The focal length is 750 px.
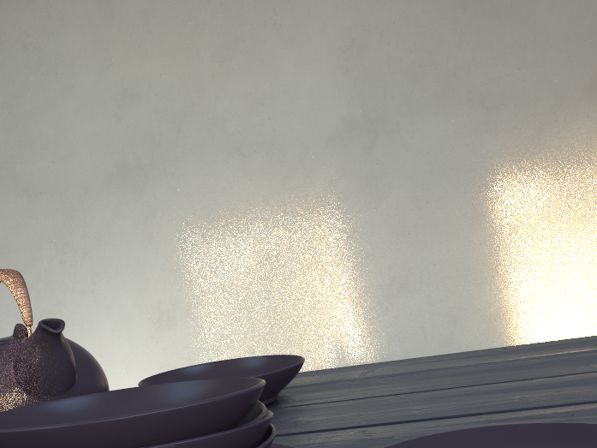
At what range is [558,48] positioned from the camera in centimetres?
412

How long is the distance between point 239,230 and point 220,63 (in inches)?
36.9

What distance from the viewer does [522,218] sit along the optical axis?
4.10 m

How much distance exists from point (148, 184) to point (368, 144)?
1.24m

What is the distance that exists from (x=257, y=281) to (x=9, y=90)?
1857 millimetres

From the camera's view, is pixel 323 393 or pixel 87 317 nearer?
pixel 323 393

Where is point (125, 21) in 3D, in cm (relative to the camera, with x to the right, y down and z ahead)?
(-98, -116, 430)

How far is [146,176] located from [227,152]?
19.1 inches

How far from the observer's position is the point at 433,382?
0.99 m

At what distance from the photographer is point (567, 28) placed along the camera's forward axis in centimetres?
412

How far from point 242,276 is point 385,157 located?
39.7 inches

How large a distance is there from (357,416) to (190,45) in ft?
12.1

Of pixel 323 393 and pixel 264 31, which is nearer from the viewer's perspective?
pixel 323 393

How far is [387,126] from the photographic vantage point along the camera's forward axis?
4.17m

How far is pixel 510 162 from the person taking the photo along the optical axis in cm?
412

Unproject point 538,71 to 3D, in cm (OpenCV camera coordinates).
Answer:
(121, -77, 412)

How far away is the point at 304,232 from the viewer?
4.18 meters

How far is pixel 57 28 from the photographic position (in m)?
4.33

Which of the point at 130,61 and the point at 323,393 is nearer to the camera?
the point at 323,393

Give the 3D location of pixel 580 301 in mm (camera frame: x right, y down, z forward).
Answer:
(1418, 407, 4060)

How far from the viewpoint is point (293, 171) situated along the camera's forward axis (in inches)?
165
